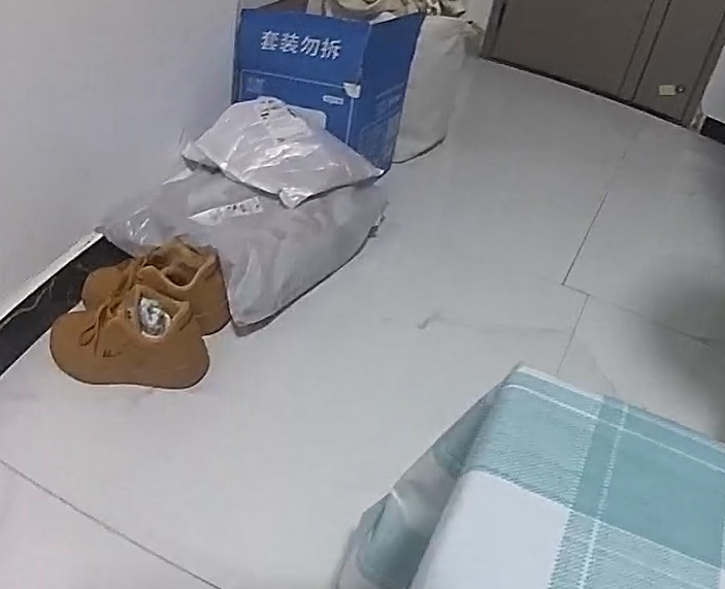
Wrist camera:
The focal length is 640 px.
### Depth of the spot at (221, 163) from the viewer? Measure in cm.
110.2 cm

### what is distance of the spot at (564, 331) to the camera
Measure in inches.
40.2 in

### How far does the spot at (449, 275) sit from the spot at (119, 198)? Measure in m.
0.601 m

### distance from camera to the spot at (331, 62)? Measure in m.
1.120 m

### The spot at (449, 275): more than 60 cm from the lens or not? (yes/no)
yes

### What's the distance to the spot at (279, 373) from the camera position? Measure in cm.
89.3 cm

